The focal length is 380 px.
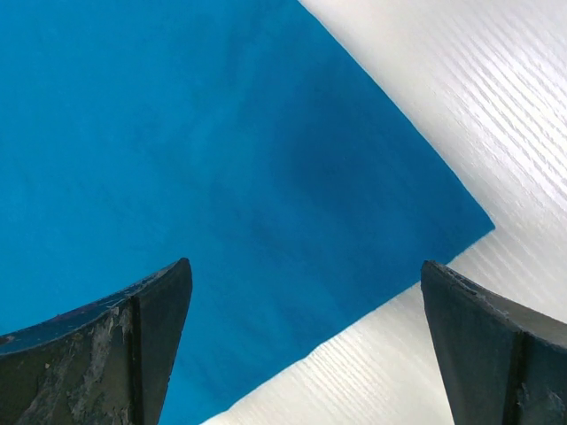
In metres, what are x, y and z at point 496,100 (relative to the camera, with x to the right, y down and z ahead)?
(0.083, -0.044, 0.142)

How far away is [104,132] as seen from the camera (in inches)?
8.70

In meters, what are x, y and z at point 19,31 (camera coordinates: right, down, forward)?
(-0.150, -0.103, 0.229)

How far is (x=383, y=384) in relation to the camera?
0.185 meters

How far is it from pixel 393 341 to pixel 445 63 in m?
0.126

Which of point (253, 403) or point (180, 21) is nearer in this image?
point (180, 21)

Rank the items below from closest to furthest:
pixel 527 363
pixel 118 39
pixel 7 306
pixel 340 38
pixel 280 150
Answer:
pixel 527 363, pixel 340 38, pixel 280 150, pixel 118 39, pixel 7 306

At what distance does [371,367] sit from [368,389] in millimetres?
13

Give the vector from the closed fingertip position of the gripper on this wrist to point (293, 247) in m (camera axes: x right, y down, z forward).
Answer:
(-0.003, -0.004, 0.041)

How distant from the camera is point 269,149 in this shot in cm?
18.4

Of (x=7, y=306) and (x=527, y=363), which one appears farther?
(x=7, y=306)

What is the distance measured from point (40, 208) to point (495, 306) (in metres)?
0.263

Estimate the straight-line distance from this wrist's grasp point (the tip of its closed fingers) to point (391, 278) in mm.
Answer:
49

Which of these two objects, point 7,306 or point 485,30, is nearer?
point 485,30

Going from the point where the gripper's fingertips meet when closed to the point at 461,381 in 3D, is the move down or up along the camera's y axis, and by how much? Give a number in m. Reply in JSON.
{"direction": "down", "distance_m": 0.027}

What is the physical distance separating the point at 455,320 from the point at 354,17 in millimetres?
125

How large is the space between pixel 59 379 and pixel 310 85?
141mm

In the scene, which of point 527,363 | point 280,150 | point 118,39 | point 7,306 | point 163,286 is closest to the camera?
point 527,363

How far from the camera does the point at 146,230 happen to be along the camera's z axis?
0.734ft

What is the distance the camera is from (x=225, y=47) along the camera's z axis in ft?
0.599

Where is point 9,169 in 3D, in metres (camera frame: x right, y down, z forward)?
(-0.173, -0.027, 0.256)

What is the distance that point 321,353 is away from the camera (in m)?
0.195

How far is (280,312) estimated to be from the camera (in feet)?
0.658

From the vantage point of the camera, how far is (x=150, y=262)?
228 mm

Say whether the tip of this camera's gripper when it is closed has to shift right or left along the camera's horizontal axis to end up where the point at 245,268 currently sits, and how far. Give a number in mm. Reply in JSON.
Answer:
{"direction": "left", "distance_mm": 28}

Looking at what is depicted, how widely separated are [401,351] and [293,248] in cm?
7.2

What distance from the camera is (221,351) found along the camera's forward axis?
0.220 metres
